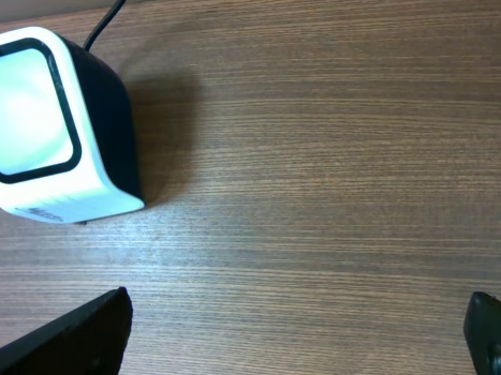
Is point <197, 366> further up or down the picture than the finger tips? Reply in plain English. In the picture, point <197, 366> appears further down.
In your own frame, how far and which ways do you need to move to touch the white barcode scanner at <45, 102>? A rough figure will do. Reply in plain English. 16 cm to the left, 3 cm up and 15 cm forward from the fingertips.
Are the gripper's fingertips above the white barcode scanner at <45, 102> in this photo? No.
